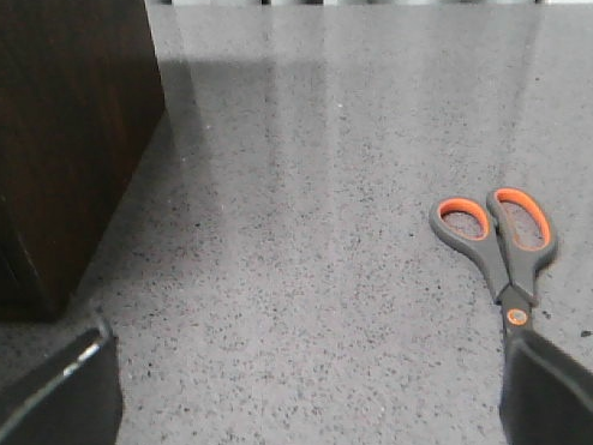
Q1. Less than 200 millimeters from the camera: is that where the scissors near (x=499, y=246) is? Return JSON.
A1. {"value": false}

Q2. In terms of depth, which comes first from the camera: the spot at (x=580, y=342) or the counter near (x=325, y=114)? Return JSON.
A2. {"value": "spot at (x=580, y=342)"}

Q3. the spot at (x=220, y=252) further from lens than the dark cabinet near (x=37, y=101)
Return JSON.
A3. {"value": true}

